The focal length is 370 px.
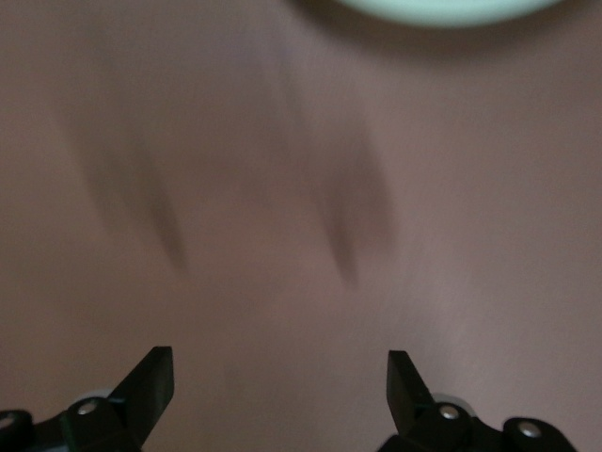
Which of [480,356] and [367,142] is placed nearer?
[367,142]

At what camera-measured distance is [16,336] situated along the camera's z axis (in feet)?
0.751

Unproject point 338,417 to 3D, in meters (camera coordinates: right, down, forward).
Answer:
(0.021, 0.114, 0.221)

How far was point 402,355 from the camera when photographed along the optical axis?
5.65 inches

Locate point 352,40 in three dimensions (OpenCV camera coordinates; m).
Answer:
(0.023, -0.090, 0.173)

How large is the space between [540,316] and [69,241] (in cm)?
26.8

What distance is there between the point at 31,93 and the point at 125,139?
0.183 ft

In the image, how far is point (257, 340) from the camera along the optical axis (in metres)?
0.214

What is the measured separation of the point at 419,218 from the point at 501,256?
4.8cm

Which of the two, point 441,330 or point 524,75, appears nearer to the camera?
point 524,75

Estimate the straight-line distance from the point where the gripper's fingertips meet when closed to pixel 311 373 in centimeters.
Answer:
5.8

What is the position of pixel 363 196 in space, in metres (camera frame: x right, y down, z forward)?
(0.031, -0.018, 0.190)

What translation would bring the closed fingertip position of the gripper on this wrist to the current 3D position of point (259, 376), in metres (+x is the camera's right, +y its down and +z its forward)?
(-0.017, 0.026, 0.055)

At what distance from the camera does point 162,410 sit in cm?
14.0

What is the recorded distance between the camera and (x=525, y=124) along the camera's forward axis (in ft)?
0.575

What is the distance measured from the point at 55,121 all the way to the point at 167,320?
0.127 m

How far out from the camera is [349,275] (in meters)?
0.200

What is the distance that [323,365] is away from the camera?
0.214 metres

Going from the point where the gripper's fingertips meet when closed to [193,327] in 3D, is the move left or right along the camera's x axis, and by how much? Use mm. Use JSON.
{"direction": "left", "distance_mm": 55}

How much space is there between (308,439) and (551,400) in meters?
0.144

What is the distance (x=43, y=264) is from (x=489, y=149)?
25.7 centimetres

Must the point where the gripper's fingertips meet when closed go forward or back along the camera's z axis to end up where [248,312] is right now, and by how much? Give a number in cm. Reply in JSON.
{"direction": "forward", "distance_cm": 4.6}

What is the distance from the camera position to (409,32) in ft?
0.558

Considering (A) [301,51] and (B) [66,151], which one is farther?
(B) [66,151]

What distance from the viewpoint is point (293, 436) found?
0.227 metres
